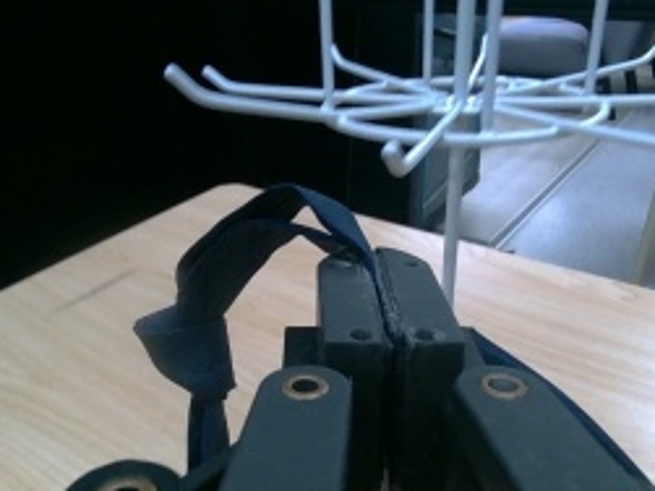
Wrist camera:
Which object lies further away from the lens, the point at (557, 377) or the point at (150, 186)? the point at (150, 186)
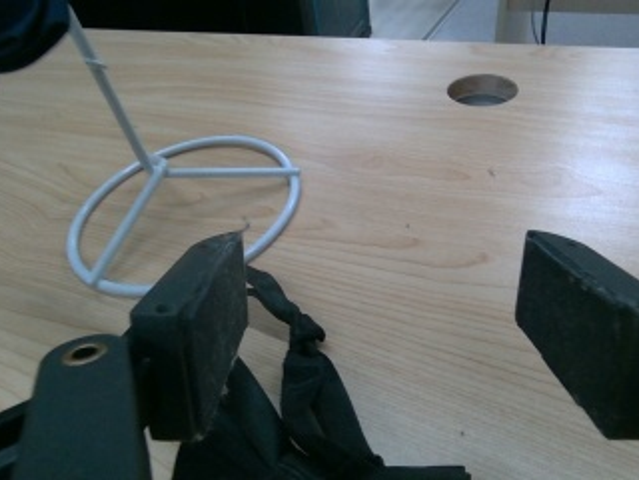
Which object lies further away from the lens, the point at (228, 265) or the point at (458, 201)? the point at (458, 201)
